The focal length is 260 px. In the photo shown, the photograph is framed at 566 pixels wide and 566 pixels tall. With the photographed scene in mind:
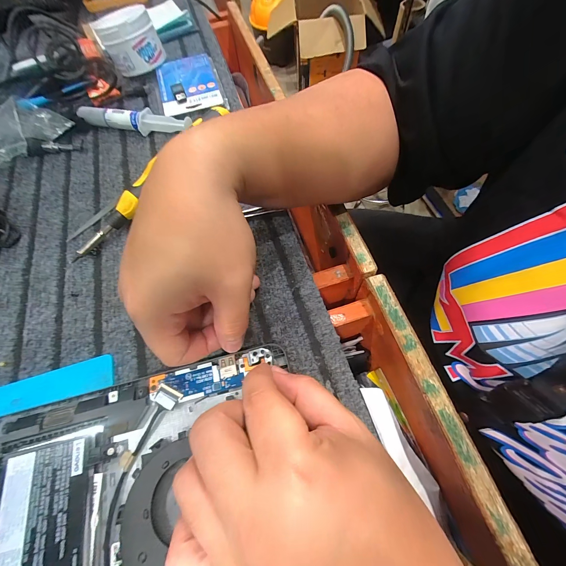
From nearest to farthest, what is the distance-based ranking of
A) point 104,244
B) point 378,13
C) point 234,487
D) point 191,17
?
point 234,487
point 104,244
point 191,17
point 378,13

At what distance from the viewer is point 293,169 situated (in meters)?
0.193

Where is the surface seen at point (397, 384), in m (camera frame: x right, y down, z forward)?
(0.108, 0.095, 0.247)

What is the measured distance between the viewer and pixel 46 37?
0.393 meters

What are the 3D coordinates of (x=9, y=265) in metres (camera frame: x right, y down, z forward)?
(-0.277, -0.018, 0.266)

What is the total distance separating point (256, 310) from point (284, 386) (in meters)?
0.080

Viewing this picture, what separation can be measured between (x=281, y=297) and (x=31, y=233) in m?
0.284

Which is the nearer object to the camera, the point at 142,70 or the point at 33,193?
the point at 33,193

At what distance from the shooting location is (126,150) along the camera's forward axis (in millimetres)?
328

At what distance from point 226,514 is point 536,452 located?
0.264 m

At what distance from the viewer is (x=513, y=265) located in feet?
0.626

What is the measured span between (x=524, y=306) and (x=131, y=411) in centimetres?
29.5

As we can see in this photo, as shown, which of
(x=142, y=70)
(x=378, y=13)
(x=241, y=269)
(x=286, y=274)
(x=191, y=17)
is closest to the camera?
(x=241, y=269)

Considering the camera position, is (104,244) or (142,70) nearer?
(104,244)

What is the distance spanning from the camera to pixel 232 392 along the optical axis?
0.200m

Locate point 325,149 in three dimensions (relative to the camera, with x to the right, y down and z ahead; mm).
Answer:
(32, -101, 198)

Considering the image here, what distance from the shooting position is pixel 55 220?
289mm

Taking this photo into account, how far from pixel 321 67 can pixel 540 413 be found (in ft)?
5.822

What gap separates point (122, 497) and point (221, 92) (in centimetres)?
44.1

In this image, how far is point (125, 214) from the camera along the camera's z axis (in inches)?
10.41

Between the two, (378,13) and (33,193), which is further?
(378,13)

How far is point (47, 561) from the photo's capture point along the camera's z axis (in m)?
0.158

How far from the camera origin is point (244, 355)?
208 millimetres
